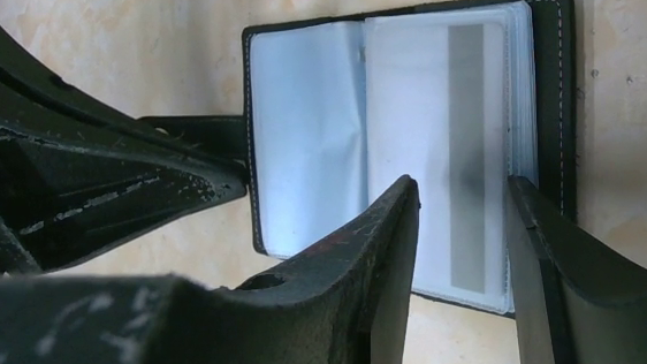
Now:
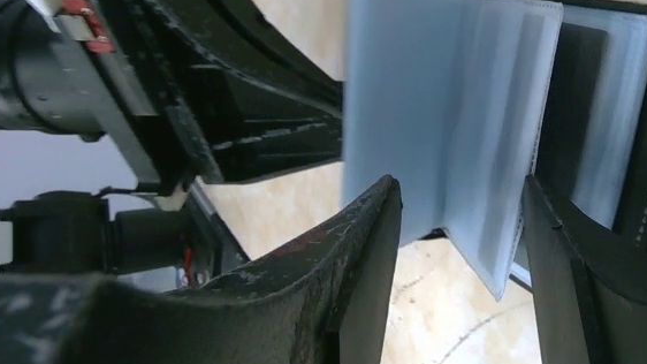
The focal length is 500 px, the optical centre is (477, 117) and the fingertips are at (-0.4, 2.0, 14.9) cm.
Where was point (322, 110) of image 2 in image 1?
[153, 163]
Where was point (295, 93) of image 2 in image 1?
[115, 151]
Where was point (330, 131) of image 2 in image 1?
[168, 185]
